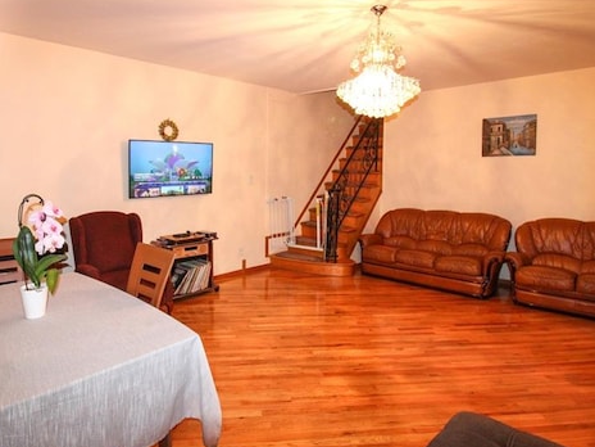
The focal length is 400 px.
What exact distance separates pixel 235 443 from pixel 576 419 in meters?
2.09

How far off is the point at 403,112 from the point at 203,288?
4169 millimetres

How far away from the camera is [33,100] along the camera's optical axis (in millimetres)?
3414

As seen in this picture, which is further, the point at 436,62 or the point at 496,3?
the point at 436,62

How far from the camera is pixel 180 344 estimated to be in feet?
5.25

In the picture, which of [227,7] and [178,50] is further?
[178,50]

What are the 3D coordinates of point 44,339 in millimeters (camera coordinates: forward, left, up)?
(1554, 1039, -475)

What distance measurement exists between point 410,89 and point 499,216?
131 inches

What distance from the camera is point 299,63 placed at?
438 cm

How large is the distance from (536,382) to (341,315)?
1734 mm

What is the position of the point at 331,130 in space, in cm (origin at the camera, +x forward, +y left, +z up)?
(735, -60, 172)

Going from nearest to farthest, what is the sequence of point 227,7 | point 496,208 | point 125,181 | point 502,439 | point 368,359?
point 502,439
point 227,7
point 368,359
point 125,181
point 496,208

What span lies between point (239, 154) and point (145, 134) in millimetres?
1460

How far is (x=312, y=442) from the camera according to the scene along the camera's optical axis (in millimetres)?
2293

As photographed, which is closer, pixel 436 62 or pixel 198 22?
pixel 198 22

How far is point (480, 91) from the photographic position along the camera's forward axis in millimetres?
5731

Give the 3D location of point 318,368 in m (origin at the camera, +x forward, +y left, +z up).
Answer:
(3.13, -0.15, -1.10)

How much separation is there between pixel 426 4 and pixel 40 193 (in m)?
3.63

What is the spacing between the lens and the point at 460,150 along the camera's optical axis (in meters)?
5.99

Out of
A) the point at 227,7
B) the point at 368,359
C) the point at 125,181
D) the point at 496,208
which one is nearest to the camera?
the point at 227,7

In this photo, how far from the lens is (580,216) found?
5.21m

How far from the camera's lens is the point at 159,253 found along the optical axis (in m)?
2.29

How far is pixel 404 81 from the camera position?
10.00 feet
